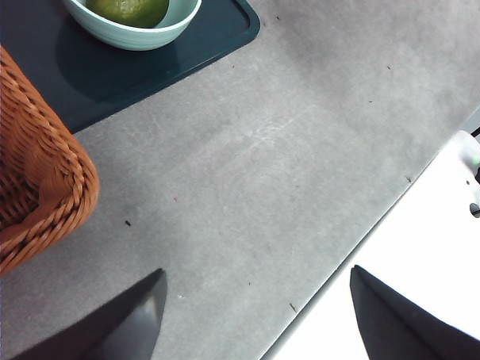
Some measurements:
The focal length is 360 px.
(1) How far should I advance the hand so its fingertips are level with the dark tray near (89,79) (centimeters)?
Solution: 21.4
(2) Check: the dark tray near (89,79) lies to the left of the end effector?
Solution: yes
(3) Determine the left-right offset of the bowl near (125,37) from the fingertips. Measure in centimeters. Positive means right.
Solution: -10.8
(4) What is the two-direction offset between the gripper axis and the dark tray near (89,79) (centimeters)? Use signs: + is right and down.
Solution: [-14.5, -5.2]
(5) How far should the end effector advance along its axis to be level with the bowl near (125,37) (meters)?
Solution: 0.209
